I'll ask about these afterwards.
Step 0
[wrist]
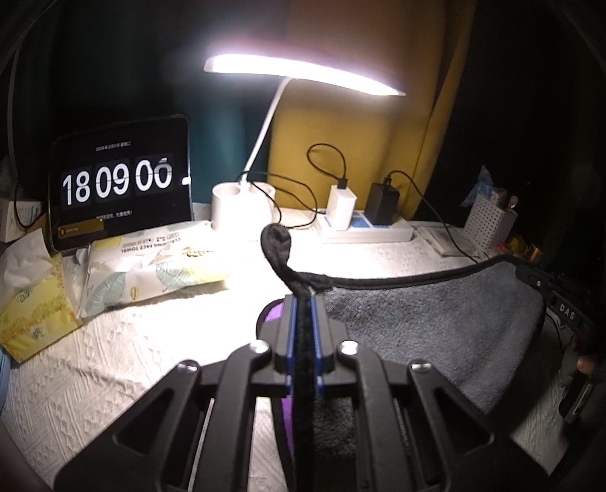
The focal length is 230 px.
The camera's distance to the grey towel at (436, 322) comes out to 0.128 m.
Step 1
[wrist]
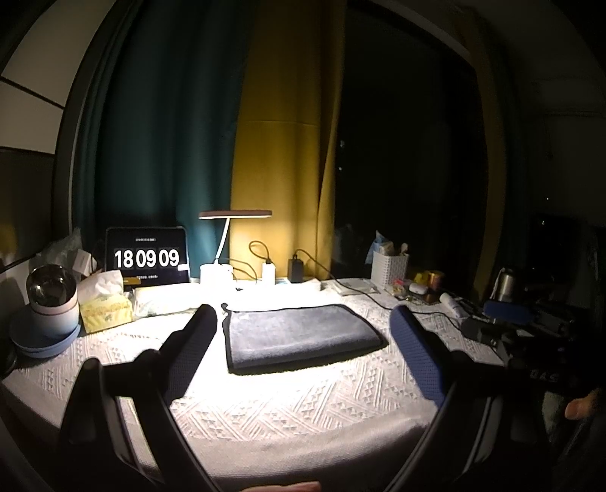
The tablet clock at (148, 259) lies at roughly 0.530 m from the camera.
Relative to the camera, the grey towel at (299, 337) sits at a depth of 0.431 m.
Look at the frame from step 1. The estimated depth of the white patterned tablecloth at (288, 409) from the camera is 0.258 m.
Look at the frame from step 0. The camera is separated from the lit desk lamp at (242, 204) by 0.309 m.
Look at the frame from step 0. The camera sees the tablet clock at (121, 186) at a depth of 0.252 m.
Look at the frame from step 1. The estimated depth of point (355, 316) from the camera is 0.512 m.
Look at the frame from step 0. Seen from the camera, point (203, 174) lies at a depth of 0.333 m.
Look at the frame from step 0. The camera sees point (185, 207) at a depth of 0.309 m.
